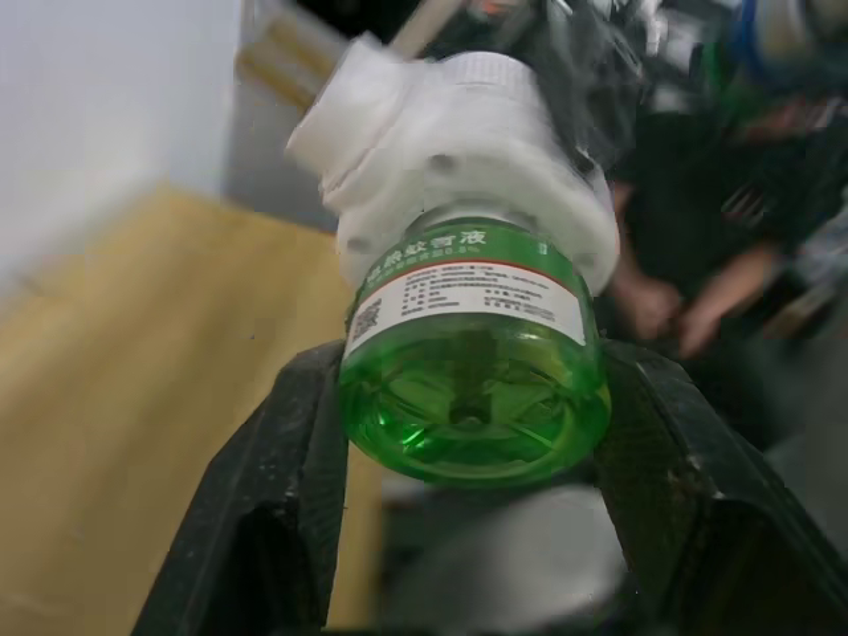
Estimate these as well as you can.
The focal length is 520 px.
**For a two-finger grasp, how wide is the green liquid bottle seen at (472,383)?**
0.039 m

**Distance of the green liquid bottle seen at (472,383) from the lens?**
0.074 m

